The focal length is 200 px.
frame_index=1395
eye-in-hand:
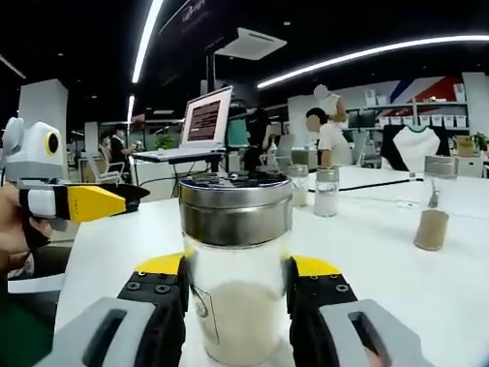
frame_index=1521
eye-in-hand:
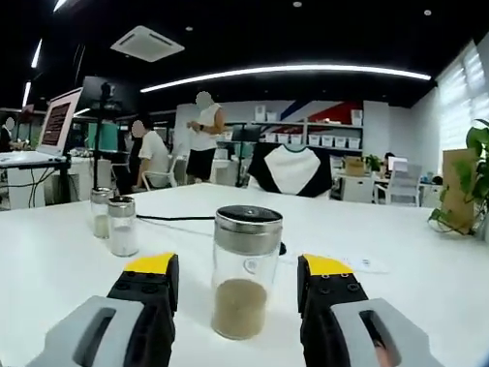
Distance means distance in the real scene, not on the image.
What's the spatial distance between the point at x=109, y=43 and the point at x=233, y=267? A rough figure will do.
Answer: Approx. 3.6 m
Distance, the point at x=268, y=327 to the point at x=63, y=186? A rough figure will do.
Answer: Approx. 0.8 m
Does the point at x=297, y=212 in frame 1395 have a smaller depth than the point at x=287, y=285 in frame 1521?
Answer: No
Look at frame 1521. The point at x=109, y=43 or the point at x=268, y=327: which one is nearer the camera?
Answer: The point at x=268, y=327
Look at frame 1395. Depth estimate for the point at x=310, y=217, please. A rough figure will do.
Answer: Approx. 0.4 m
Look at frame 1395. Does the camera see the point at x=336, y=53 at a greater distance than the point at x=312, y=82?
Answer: No
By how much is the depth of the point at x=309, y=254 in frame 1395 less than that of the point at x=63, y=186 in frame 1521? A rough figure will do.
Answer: 0.3 m
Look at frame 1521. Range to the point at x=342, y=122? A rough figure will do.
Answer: Approx. 4.2 m
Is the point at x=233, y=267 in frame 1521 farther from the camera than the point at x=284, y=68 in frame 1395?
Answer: No
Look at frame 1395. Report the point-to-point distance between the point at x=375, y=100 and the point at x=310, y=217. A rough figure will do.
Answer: Approx. 5.1 m
